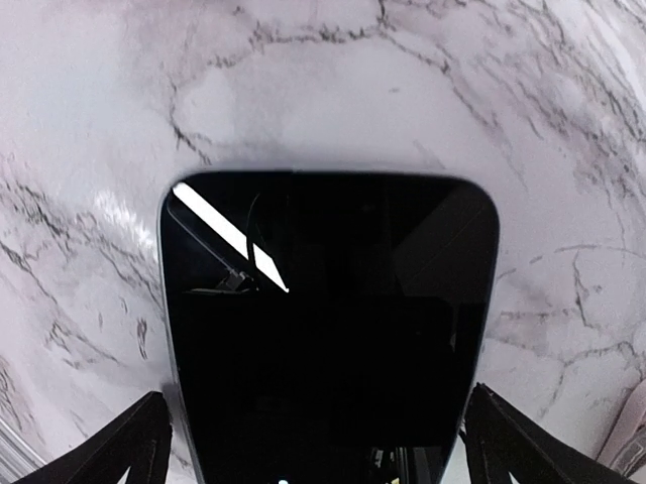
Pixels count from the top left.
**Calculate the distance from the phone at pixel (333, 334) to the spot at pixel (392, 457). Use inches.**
Roughly 2.0 inches in a straight line.

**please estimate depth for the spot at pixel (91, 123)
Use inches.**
Depth: 3.2 inches.

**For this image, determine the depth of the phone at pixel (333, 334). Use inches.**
Roughly 3.5 inches from the viewpoint.

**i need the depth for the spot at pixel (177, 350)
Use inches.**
3.6 inches from the camera.

